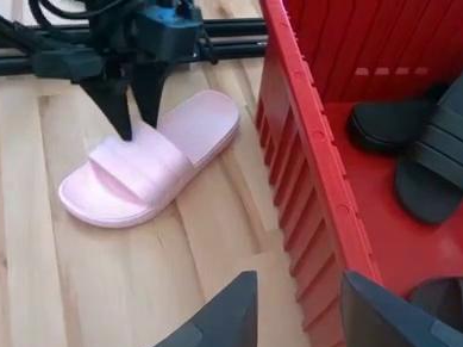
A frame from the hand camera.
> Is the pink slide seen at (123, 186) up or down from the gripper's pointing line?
Down.
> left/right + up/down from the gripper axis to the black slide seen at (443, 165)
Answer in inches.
8.0 in to the right, 2.0 in down.
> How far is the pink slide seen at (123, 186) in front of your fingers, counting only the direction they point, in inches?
~12.7 in.
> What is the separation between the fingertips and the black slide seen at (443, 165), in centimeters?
~42.2 cm.
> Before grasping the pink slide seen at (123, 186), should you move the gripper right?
No.
